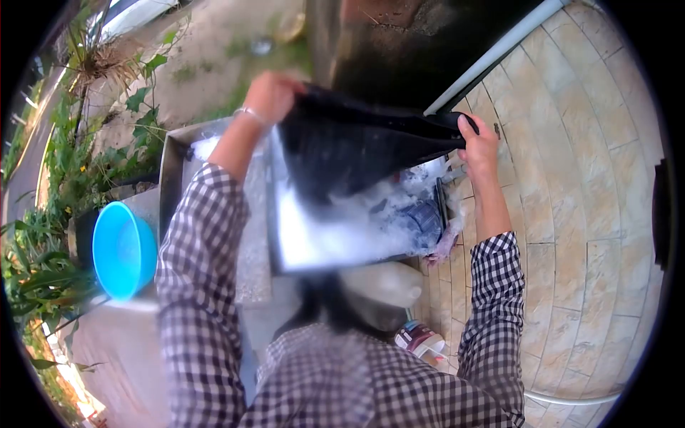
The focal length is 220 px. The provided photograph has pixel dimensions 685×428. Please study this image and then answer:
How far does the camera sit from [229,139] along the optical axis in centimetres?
23.4

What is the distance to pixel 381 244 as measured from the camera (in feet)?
2.026

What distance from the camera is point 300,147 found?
0.405 meters

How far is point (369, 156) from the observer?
43.4cm

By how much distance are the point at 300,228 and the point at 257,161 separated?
0.277 m

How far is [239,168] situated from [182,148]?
620mm

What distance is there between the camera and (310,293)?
116.5 cm

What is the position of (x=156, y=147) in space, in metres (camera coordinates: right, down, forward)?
(-1.555, -0.578, 1.392)

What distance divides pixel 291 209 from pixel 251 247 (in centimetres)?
15.8

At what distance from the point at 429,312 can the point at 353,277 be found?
1.295 feet

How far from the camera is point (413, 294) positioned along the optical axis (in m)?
0.862

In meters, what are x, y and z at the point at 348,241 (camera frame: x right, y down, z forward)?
(0.042, 0.078, 0.610)

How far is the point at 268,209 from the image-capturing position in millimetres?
622

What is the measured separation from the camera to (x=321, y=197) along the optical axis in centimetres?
62.0

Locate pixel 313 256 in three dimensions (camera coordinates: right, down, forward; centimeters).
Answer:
(-5.6, 11.7, 59.8)

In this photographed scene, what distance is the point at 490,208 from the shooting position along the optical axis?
0.922ft
